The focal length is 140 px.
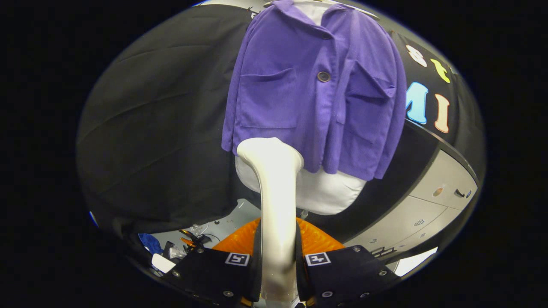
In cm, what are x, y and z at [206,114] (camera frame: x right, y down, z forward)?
(-41.5, -30.2, 69.6)

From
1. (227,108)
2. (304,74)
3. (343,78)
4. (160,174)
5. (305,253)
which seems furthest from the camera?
(160,174)

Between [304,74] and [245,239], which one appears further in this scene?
[304,74]

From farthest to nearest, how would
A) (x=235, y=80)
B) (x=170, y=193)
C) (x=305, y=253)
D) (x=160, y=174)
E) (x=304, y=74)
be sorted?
(x=170, y=193) → (x=160, y=174) → (x=235, y=80) → (x=304, y=74) → (x=305, y=253)

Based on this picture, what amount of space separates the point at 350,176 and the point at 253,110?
10.22 inches

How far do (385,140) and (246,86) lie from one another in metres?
0.317

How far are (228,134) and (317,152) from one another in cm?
24.0

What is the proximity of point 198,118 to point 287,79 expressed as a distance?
650 mm

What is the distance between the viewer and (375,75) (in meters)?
0.156

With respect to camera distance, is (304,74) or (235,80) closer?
(304,74)

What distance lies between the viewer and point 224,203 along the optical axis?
3.563 feet

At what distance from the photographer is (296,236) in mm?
104

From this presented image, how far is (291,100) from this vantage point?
24.4 cm

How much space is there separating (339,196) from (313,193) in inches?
2.38

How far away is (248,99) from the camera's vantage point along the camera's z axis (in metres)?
0.281

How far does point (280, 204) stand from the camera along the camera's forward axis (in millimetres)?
119

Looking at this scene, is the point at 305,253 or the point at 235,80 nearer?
the point at 305,253

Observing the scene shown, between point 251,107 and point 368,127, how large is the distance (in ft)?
0.788

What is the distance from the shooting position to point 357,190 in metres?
0.264

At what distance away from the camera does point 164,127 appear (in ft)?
1.736

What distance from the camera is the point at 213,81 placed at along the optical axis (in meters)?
0.619

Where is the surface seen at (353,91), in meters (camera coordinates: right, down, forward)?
(0.122, -0.127, 0.180)

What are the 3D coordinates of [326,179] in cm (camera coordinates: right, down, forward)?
(10.0, 4.8, 27.9)
